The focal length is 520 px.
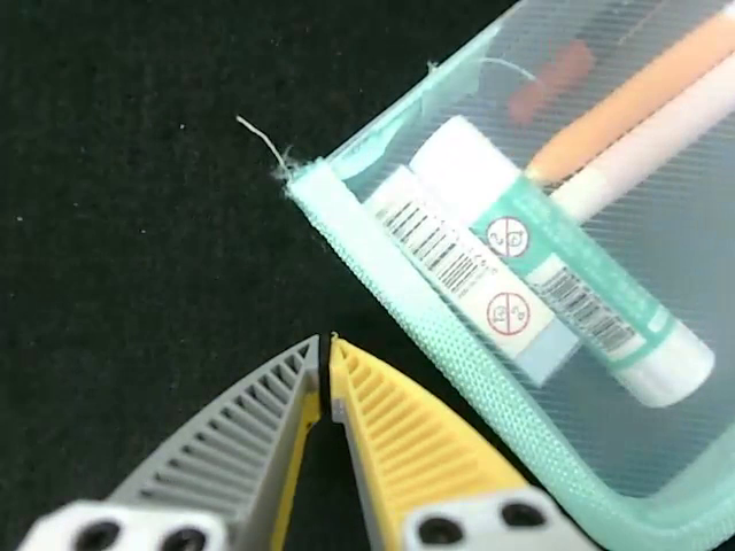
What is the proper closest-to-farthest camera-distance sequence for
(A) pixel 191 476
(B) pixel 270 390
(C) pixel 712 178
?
(A) pixel 191 476 → (B) pixel 270 390 → (C) pixel 712 178

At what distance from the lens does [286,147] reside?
143 mm

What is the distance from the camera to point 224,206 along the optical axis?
142 mm

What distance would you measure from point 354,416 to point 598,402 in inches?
2.57

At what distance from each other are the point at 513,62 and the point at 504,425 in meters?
0.089

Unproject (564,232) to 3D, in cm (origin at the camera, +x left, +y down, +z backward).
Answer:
(-4.8, -0.8, -11.9)

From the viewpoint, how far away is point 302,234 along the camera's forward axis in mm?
141

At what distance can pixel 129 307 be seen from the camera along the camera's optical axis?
5.52 inches

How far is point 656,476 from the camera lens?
0.421 ft

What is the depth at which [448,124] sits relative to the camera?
123mm

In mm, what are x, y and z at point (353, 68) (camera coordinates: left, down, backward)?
(0, -55, -145)

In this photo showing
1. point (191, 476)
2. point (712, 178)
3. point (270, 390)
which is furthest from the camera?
point (712, 178)

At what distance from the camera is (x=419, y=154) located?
12.3cm

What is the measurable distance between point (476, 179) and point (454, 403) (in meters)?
0.058

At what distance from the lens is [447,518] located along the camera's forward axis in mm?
73

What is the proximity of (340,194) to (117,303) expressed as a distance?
0.232 feet

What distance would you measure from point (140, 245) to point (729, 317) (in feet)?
0.508

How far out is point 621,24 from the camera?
0.136m

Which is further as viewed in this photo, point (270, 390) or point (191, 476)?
point (270, 390)

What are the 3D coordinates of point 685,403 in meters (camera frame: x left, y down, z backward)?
(-0.082, 0.033, -0.130)

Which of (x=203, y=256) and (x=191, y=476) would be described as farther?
(x=203, y=256)

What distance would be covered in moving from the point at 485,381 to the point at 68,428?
0.353 feet
